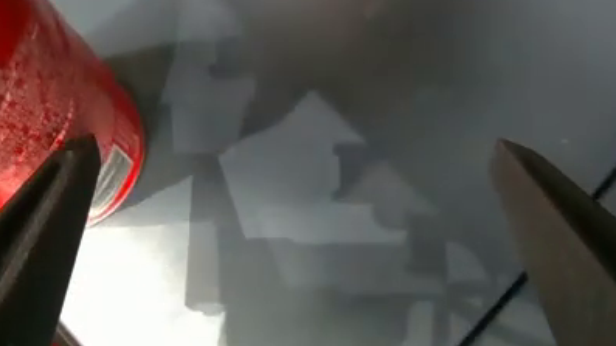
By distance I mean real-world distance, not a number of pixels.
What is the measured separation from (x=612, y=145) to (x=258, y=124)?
15.8cm

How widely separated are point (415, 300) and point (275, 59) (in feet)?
0.39

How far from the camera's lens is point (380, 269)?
0.694 ft

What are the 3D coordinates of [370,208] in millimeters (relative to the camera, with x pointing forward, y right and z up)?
(216, 25, -15)

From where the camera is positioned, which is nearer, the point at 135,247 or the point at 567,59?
the point at 135,247

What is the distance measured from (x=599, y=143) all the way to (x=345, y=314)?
0.14m

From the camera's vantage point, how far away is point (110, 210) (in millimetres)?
197

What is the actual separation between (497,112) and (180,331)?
6.49 inches

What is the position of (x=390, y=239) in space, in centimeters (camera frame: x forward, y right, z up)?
(21.5, 3.3, -2.8)

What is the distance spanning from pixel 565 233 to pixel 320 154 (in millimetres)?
131

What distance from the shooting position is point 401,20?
0.24 meters

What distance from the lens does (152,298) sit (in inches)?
7.75

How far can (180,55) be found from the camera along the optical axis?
8.54 inches

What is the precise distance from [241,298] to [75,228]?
10.9 cm

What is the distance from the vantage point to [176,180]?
0.676ft

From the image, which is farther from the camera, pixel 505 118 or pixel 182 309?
pixel 505 118

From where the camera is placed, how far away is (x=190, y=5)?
222mm

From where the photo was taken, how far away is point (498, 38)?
241 millimetres

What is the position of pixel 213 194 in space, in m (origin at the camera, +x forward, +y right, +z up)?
(0.207, -0.039, -0.009)

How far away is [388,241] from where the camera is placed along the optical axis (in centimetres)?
21.4
